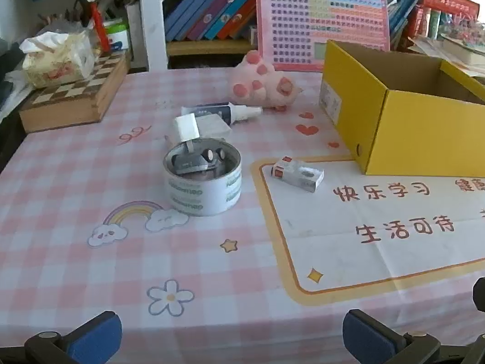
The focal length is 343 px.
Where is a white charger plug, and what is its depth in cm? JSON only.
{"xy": [187, 127], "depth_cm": 35.7}
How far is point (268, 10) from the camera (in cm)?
60.9
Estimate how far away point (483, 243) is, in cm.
32.5
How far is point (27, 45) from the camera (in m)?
0.463
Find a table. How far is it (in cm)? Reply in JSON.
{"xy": [50, 282], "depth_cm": 28.7}
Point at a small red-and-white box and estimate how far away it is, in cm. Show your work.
Location: (297, 174)
Edges: (272, 165), (321, 181)
Apparent size = √((321 - 272)² + (181 - 165)²) = 52 px
Actual size ≈ 5.9 cm
Distance = focal length · actual size / apparent size = 343 · 5.9 / 52 = 38.9 cm
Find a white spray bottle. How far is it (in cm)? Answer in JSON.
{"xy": [240, 113], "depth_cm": 47.1}
